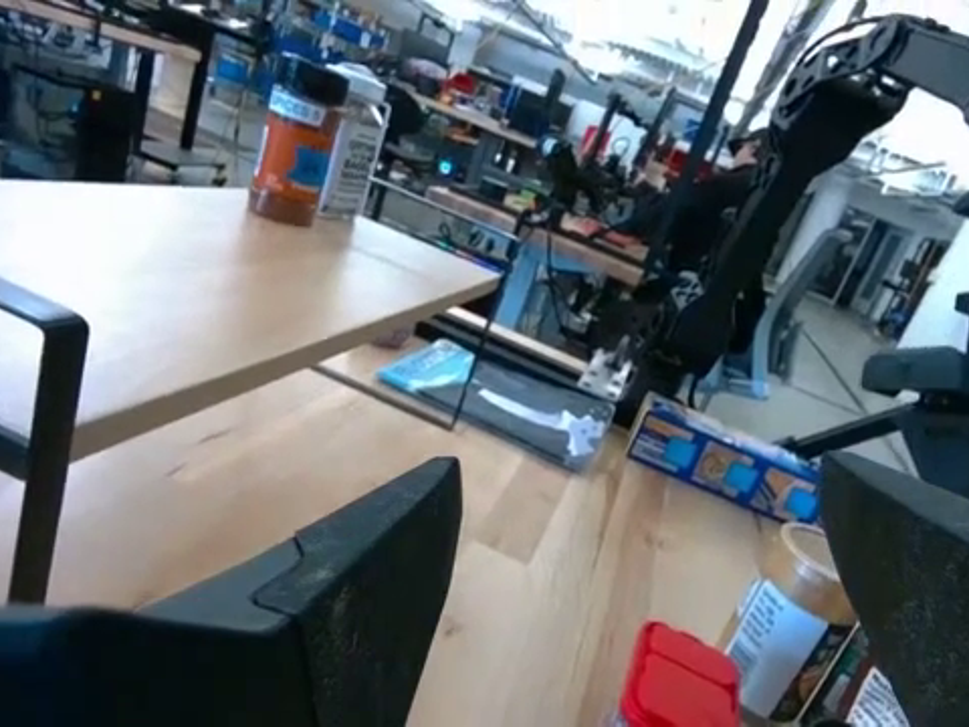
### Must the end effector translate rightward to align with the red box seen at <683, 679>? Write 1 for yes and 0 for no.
1

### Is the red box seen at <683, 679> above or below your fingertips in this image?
below

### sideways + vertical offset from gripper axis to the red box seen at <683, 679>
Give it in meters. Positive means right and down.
0.034, 0.155

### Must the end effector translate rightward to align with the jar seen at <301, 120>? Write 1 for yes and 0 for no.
0

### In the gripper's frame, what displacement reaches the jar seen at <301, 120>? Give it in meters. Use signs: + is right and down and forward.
-0.186, -0.064, 0.351

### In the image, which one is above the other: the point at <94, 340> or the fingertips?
the point at <94, 340>

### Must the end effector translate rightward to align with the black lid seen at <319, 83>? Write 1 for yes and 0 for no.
0

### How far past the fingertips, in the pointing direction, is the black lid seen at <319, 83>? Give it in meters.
0.357

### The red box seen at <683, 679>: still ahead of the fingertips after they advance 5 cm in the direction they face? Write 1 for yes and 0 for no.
1

